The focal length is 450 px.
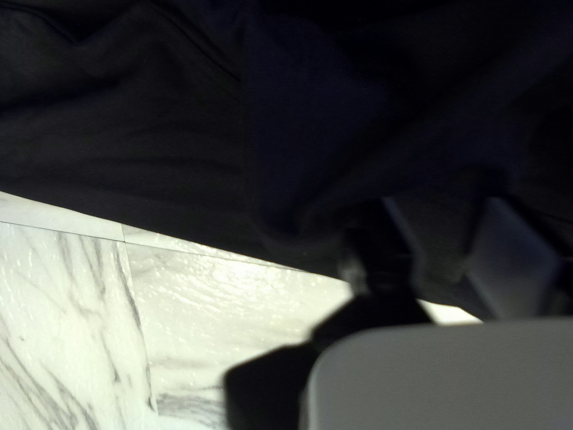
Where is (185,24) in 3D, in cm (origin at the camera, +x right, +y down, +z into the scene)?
(-3.9, -7.3, 17.4)

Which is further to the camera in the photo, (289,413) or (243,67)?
(243,67)

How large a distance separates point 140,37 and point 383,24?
0.312 feet

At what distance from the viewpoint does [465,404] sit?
0.216 ft

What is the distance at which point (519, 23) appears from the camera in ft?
0.474

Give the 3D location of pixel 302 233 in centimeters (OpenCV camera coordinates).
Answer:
(0.5, 0.7, 16.4)

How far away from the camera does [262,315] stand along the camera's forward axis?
237 mm

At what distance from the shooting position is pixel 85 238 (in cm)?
25.3

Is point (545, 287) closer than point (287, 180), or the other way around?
point (545, 287)

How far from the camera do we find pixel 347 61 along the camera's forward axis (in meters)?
0.160

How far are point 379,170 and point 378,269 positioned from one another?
4.9 cm

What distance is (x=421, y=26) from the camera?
15.3 cm

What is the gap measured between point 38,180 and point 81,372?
149 millimetres

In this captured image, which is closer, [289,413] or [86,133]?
[289,413]

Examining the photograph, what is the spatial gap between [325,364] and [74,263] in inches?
9.18

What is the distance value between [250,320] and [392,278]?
142 millimetres

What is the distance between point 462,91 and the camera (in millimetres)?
153

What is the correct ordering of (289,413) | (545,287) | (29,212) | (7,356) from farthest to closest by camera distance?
(7,356), (29,212), (545,287), (289,413)

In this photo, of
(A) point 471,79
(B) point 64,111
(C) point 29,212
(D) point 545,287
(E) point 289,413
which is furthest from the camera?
(C) point 29,212

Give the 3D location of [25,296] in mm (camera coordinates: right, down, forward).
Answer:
(-177, 55, 293)

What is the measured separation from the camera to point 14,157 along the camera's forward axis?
234 millimetres

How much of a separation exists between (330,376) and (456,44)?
12.3cm

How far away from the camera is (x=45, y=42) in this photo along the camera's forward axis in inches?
7.82
